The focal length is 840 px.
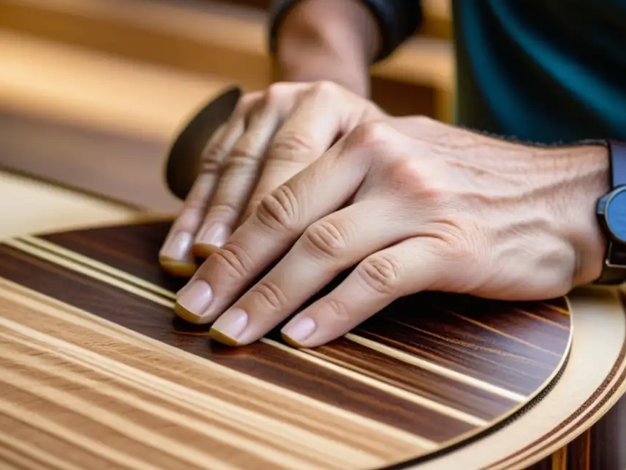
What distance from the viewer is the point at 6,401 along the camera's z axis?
21.5 inches

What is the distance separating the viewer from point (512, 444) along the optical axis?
21.1 inches

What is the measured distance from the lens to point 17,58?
149 inches

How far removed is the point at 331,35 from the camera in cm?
112

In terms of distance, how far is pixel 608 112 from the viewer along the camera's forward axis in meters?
0.98

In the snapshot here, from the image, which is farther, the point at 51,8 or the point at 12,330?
the point at 51,8

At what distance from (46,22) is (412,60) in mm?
1838

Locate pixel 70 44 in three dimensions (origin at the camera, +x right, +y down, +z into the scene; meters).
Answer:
(-1.11, -0.87, 3.83)

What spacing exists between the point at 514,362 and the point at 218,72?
9.80 ft

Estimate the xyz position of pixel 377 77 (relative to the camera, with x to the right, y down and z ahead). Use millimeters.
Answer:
(238, -580, 3099)

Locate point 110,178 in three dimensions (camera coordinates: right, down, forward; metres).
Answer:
(-0.66, -0.18, 2.72)

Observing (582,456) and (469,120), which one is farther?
(469,120)

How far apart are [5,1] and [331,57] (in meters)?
3.39

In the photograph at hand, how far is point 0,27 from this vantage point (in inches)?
158

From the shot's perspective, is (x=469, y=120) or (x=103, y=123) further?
(x=103, y=123)

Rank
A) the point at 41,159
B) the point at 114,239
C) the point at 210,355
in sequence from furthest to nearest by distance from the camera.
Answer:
the point at 41,159
the point at 114,239
the point at 210,355

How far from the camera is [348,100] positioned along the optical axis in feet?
2.71

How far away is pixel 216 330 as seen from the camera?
640 mm

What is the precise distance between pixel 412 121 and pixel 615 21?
313 millimetres

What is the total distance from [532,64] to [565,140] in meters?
0.10

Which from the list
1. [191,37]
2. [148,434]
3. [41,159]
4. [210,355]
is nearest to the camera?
[148,434]

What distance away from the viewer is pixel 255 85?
10.8 ft

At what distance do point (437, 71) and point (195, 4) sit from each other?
4.24 feet
